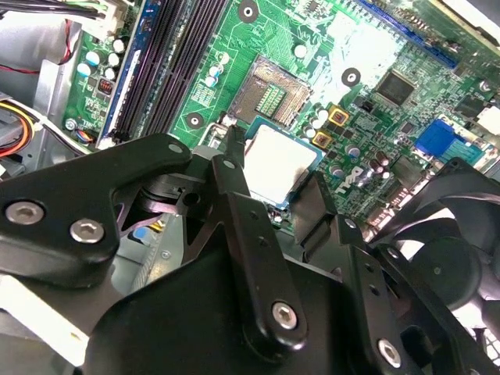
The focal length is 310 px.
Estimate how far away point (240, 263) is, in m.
0.074
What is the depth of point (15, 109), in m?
0.185
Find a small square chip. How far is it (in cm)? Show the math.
Location: (394, 89)
Endpoints: (382, 79), (407, 98)
Size in the image = √((407 - 382)² + (98 - 79)²) = 31 px
True size ≈ 2.1 cm
Distance = focal length × true size / size in the image = 310 × 2.1 / 31 = 21.0 cm
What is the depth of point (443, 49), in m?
0.164
